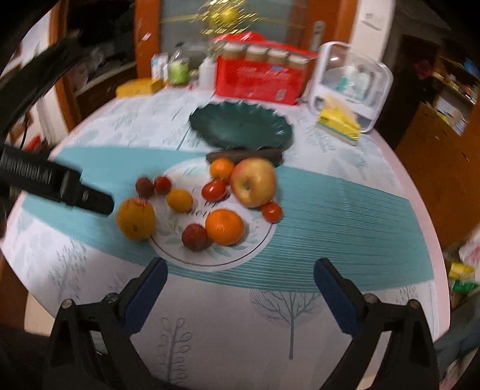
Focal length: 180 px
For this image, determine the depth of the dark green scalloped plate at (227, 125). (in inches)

16

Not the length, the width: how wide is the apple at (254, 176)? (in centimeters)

6

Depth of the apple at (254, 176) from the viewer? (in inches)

9

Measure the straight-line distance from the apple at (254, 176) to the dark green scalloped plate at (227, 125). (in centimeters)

24

